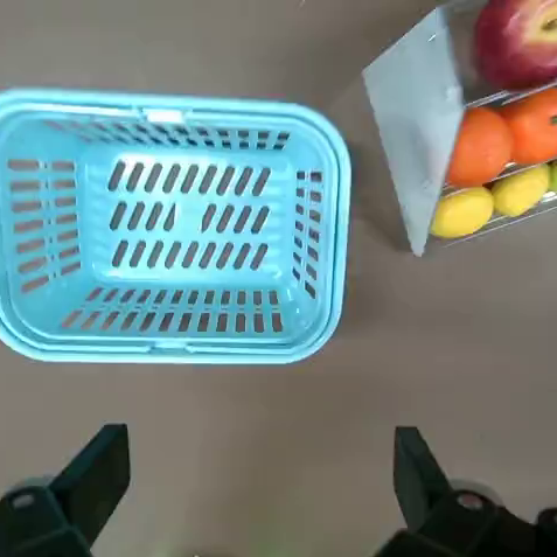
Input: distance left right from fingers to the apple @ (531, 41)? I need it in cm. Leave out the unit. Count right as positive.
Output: +17.3
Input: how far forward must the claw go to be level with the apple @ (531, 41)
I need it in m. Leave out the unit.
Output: 0.183
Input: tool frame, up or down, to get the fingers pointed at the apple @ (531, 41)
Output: up
